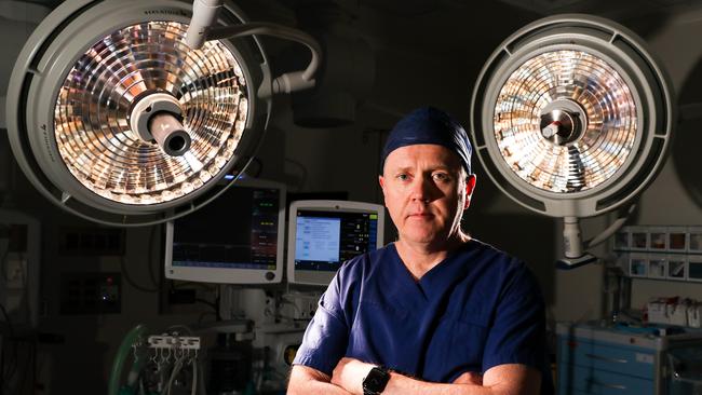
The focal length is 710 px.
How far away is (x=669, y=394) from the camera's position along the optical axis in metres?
3.16

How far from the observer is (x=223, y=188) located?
1.43 m

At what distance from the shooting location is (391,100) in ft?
15.0

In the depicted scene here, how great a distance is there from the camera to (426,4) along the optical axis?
12.4 feet

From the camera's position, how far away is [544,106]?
1627mm

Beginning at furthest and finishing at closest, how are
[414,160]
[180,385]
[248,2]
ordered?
[248,2] > [180,385] > [414,160]

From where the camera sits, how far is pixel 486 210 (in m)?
4.91

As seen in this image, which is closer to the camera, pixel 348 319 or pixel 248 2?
pixel 348 319

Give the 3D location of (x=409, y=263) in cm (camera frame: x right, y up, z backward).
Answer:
(13, -14, -154)

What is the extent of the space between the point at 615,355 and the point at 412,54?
2371 mm

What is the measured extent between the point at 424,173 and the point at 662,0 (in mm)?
2922

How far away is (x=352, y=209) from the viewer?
300 centimetres

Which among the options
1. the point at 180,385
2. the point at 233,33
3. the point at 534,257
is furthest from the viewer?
the point at 534,257

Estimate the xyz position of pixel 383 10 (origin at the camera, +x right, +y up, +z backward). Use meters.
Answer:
(0.18, 1.03, -3.91)

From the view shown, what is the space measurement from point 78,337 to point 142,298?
0.35 metres

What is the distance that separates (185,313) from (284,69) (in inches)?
74.8

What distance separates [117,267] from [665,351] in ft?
8.42

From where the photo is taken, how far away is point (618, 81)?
1.53 meters

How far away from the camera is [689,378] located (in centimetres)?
317

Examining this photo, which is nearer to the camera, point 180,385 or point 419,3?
point 180,385

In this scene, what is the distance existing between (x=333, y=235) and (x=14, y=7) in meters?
1.63

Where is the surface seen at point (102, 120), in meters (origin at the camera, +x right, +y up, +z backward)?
(-0.44, 0.14, -1.27)

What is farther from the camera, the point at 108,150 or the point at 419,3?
the point at 419,3
